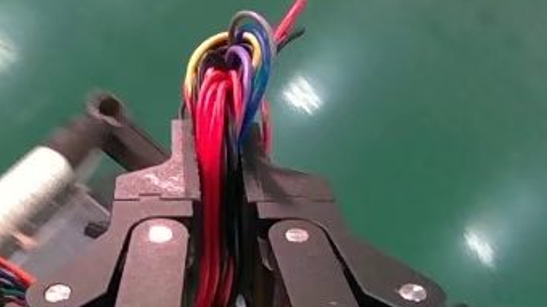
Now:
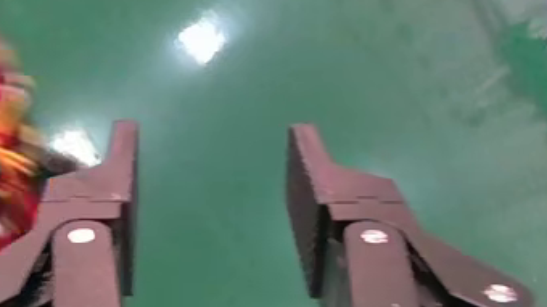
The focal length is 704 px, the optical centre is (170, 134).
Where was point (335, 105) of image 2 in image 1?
[444, 108]
